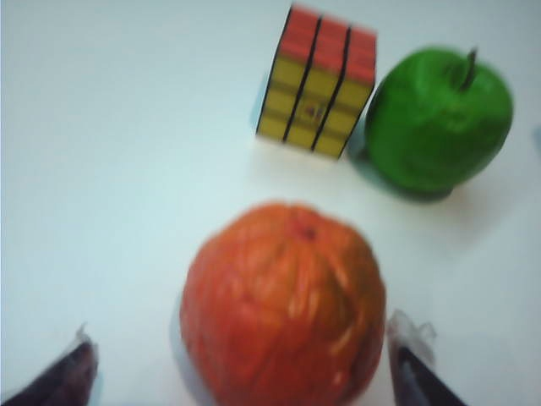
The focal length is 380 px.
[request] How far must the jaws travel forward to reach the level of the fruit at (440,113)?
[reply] Roughly 5.2 inches
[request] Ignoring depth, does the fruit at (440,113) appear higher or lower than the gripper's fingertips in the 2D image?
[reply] Higher
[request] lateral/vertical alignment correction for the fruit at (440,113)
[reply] 3.6 inches right, then 1.0 inches up
